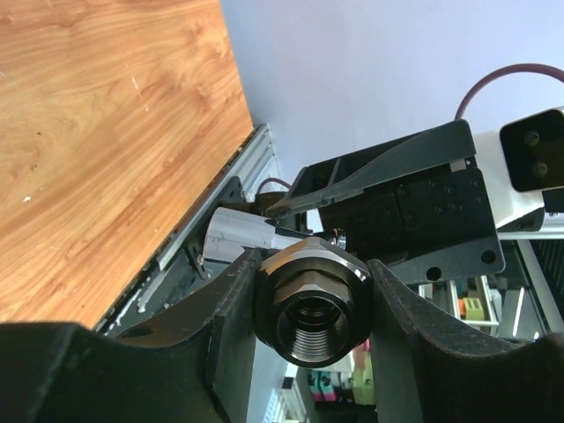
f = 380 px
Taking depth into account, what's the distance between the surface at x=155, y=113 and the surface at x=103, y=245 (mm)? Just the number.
181
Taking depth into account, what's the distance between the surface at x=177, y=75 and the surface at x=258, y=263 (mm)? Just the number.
471
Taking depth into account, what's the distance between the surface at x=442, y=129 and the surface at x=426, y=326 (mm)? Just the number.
154
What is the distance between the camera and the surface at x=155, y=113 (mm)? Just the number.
489
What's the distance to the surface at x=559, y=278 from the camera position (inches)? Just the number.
151
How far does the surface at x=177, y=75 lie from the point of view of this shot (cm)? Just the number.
54
